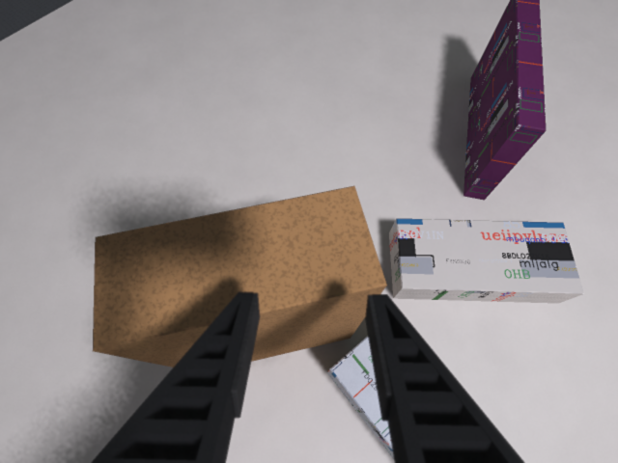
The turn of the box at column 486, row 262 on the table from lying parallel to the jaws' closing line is 1 degree.
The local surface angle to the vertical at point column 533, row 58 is 90 degrees.
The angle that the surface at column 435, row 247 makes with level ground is 0 degrees.
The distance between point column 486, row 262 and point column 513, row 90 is 5.3 inches.
